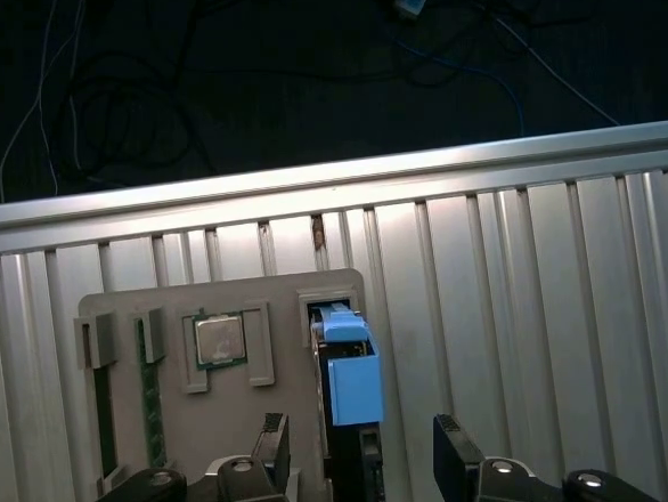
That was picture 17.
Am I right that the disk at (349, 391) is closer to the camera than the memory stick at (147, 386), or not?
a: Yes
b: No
a: Yes
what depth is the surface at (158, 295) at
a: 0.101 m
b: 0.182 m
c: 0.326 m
c: 0.326 m
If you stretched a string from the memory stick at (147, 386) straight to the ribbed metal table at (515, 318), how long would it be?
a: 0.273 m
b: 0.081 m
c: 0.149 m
a: 0.273 m
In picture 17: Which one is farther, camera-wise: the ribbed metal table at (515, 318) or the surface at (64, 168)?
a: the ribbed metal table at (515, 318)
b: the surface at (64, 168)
b: the surface at (64, 168)
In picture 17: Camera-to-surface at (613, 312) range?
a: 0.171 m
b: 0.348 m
b: 0.348 m
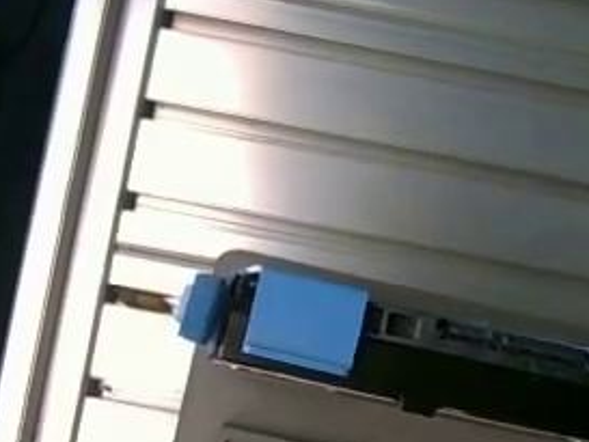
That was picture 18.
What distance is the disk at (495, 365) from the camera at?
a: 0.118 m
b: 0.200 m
b: 0.200 m
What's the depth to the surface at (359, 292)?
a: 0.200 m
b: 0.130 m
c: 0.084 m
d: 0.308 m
a: 0.200 m
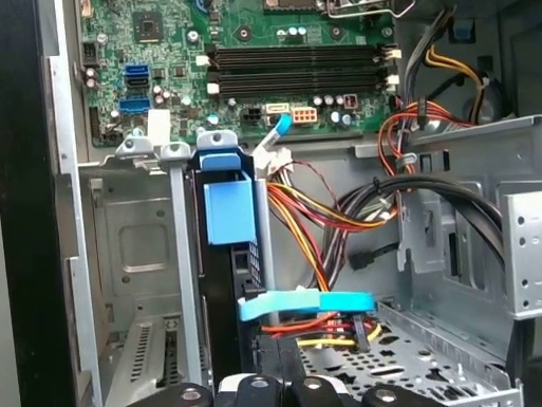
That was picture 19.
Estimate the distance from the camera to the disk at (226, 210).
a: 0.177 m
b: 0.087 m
a: 0.177 m
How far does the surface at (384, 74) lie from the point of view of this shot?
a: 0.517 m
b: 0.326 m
b: 0.326 m
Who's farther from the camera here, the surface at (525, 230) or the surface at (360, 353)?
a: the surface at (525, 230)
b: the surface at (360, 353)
b: the surface at (360, 353)
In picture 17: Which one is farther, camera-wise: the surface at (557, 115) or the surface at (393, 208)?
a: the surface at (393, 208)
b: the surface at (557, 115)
b: the surface at (557, 115)
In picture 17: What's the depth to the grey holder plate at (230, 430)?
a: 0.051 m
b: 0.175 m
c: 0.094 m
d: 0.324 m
d: 0.324 m
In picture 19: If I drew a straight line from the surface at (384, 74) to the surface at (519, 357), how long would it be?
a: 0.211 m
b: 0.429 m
a: 0.211 m
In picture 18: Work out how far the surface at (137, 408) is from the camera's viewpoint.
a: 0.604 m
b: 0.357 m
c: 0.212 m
b: 0.357 m
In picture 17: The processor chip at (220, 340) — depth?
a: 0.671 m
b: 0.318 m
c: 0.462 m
b: 0.318 m
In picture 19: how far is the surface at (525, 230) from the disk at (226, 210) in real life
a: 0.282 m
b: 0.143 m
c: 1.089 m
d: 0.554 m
b: 0.143 m
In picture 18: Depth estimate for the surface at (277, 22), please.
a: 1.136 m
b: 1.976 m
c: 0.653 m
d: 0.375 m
d: 0.375 m
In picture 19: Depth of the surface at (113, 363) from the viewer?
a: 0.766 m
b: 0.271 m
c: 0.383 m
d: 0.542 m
b: 0.271 m
